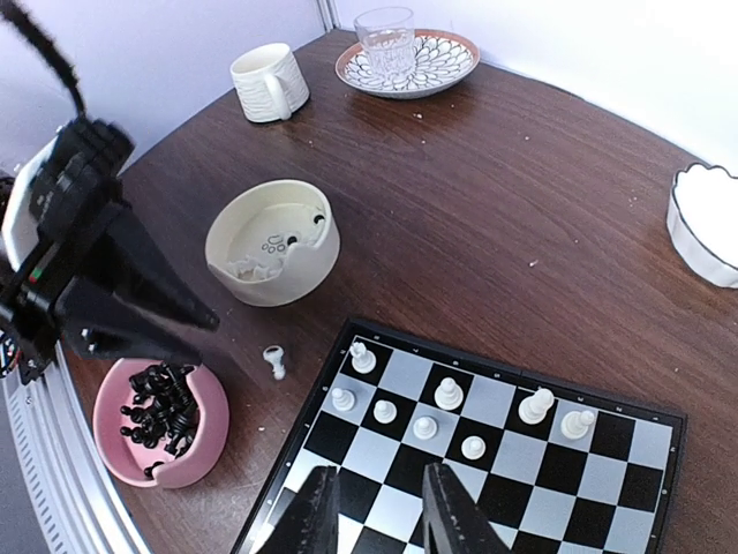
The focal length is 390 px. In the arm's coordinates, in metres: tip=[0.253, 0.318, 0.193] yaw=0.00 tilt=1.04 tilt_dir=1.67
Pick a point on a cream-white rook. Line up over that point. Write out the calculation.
Cream-white rook: pixel (578, 421)
Where the gripper would land: (426, 502)
Error right in the image ≈ 0.105 m
Error up in the image ≈ 0.038 m
Image right, in the arm's axes = (cos(yaw), sin(yaw)) = (cos(0.00), sin(0.00)) = (1.000, 0.000)
Image up, in the arm's axes = (-sin(yaw), cos(yaw)) = (0.000, 1.000)
Move = error right × image right + error up × image up = 0.105 × (1.000, 0.000) + 0.038 × (0.000, 1.000) = (0.105, 0.038) m
New position = tip + move = (0.253, 0.318) + (0.105, 0.038) = (0.358, 0.356) m
Distance to move = √(0.105² + 0.038²) = 0.112 m
Lined up before moving (within 0.02 m)? 0.112 ≥ 0.02, so no
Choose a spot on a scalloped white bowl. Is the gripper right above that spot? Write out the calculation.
Scalloped white bowl: pixel (695, 248)
Where the gripper would land: (426, 502)
Error right in the image ≈ 0.262 m
Error up in the image ≈ 0.160 m
Image right, in the arm's axes = (cos(yaw), sin(yaw)) = (cos(0.00), sin(0.00)) = (1.000, 0.000)
Image up, in the arm's axes = (-sin(yaw), cos(yaw)) = (0.000, 1.000)
Move = error right × image right + error up × image up = 0.262 × (1.000, 0.000) + 0.160 × (0.000, 1.000) = (0.262, 0.160) m
New position = tip + move = (0.253, 0.318) + (0.262, 0.160) = (0.515, 0.478) m
Distance to move = √(0.262² + 0.160²) = 0.307 m
Lined up (within 0.02 m)? 0.307 ≥ 0.02, so no
